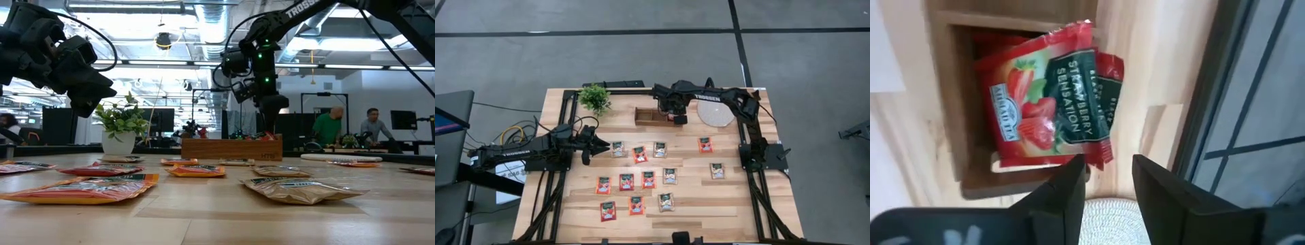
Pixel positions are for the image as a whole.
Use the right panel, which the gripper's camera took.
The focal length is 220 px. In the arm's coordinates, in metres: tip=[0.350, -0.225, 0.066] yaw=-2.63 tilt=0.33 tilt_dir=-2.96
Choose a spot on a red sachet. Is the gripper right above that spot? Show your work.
Red sachet: pixel (1042, 102)
Spot straight below the gripper: (1107, 157)
Offset right in the image ≈ -0.027 m
Offset up in the image ≈ 0.027 m
Image right, in the arm's axes = (cos(yaw), sin(yaw)) = (cos(-2.63), sin(-2.63)) = (-0.872, -0.490)
Image up, in the arm's axes = (-sin(yaw), cos(yaw)) = (0.490, -0.872)
Move = offset right · image right + offset up · image up = -0.027 · (-0.872, -0.490) + 0.027 · (0.490, -0.872) = (0.037, -0.010) m
New position = tip + move = (0.350, -0.225) + (0.037, -0.010) = (0.387, -0.235) m
Length of the move = √(0.037² + (-0.010)²) = 0.038 m
Lined up (within 0.02 m)? 0.038 ≥ 0.02, so no
